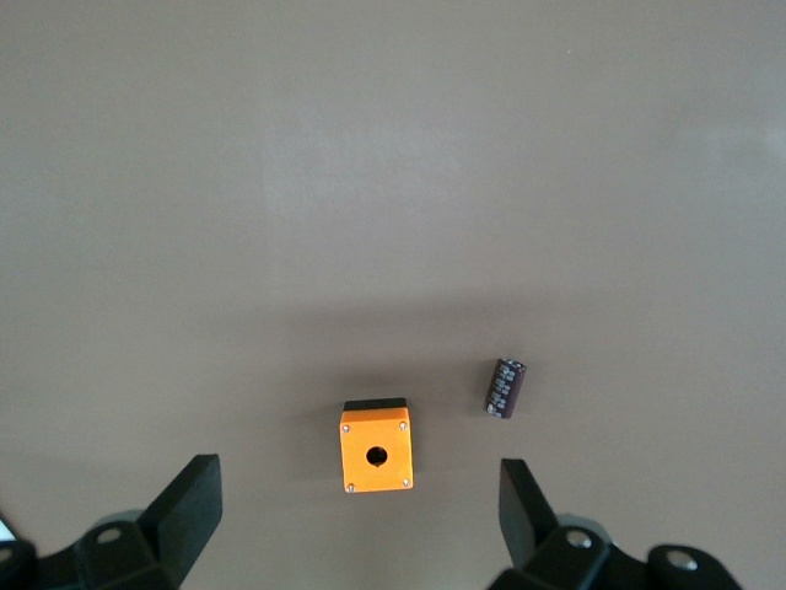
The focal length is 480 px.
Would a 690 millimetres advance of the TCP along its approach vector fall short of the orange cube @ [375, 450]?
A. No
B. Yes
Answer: A
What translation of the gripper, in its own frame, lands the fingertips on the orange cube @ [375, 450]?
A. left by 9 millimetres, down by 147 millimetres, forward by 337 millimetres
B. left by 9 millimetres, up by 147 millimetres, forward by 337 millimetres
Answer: A
